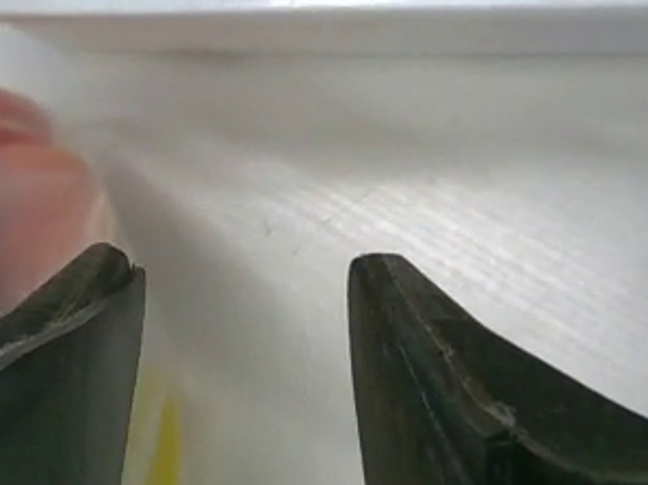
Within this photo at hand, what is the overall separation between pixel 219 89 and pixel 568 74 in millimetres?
161

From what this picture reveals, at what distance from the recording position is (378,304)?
11.8 centimetres

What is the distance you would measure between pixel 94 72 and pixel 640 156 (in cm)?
26.3

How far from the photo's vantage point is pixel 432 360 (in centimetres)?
9.7

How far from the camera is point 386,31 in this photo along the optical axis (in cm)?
37.1

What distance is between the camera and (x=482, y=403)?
8.5 cm

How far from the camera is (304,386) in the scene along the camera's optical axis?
16.41 inches

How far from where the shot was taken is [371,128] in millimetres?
424

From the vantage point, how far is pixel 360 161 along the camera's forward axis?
1.390 feet

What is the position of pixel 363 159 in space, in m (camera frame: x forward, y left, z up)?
(0.424, -0.017, 0.038)

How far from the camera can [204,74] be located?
450 millimetres

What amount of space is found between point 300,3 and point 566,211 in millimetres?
168

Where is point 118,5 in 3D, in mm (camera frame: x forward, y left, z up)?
(301, 68, 79)

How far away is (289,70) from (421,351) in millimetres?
354

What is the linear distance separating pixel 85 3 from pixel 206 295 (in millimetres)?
169

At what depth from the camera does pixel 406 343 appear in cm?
10.2

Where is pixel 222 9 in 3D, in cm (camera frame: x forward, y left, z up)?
(29.0, 3.3, 7.4)
